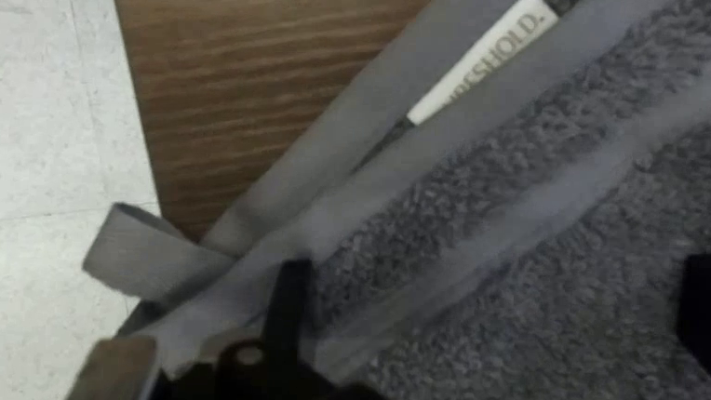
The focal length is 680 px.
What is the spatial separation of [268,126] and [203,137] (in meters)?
0.018

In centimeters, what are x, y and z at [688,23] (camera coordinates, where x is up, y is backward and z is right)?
(3.8, -14.4, 7.1)

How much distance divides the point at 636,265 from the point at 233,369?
0.329 feet

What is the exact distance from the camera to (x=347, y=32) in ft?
0.584

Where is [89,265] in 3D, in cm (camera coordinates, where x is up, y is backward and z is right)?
(-1.7, -18.2, -6.9)

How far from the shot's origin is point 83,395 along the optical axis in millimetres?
104

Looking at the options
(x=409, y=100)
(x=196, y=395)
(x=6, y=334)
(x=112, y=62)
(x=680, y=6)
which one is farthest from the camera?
(x=6, y=334)

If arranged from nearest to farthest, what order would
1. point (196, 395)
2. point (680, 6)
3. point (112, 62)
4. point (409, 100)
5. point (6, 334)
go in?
point (196, 395)
point (680, 6)
point (409, 100)
point (112, 62)
point (6, 334)

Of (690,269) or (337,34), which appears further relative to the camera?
(337,34)

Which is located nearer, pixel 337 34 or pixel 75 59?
pixel 337 34

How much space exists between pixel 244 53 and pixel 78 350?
95.7 cm

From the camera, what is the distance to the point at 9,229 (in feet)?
3.253

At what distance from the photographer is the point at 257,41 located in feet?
0.593

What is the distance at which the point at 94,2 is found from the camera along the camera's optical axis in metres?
0.920

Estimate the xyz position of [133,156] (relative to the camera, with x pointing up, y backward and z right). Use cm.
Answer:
(5.9, -95.6, -30.4)

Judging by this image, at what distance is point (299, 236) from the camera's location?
17.0 cm

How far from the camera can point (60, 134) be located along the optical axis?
37.72 inches

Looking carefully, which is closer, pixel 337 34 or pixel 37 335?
pixel 337 34

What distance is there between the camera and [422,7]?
0.573ft

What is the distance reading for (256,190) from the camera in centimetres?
18.5

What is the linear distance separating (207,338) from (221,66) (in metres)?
0.071

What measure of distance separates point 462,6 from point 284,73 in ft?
0.162

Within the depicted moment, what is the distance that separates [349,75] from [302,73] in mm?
12
